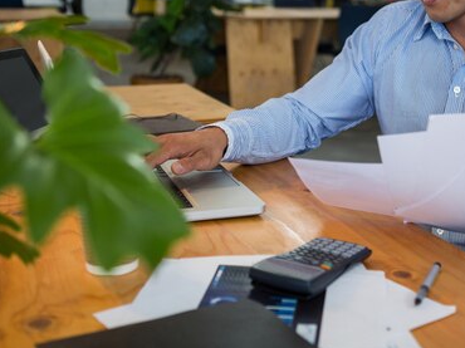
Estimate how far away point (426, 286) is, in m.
0.914
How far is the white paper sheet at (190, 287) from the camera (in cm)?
87.5
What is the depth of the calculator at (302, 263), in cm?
89.9
